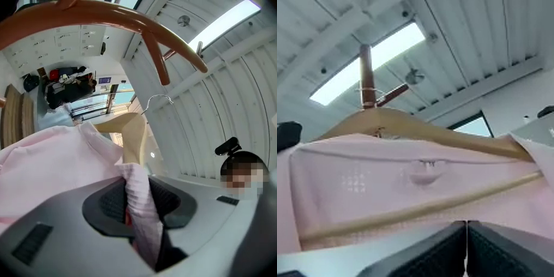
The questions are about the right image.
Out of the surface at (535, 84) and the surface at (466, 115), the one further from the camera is the surface at (466, 115).
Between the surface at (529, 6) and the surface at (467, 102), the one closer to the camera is the surface at (529, 6).
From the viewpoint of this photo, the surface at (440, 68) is 221 cm away.
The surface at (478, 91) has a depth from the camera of 258 cm.
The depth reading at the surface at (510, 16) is 158 cm.
